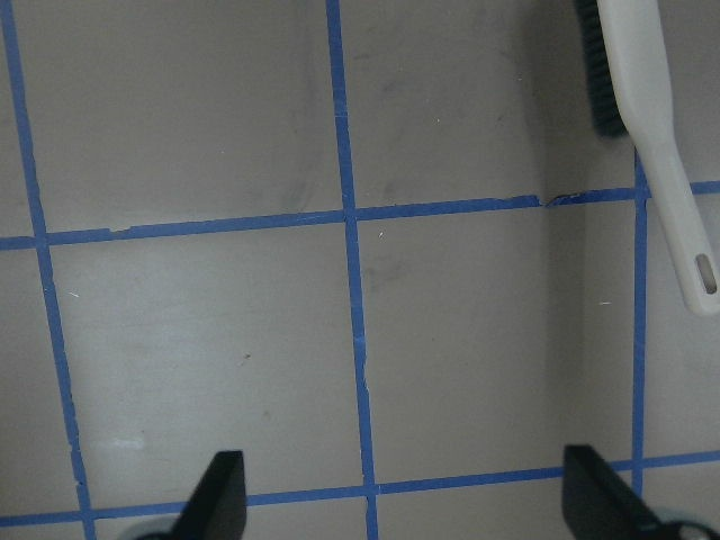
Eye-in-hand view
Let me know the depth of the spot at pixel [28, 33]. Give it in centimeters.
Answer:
38.6 centimeters
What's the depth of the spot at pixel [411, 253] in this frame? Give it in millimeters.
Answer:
424 millimeters
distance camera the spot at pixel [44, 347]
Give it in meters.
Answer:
0.423 meters
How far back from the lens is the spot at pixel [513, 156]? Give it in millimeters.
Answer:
415 millimeters
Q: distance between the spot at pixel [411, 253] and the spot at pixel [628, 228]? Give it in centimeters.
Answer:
18.0 centimeters
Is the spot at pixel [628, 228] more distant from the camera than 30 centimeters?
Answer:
yep
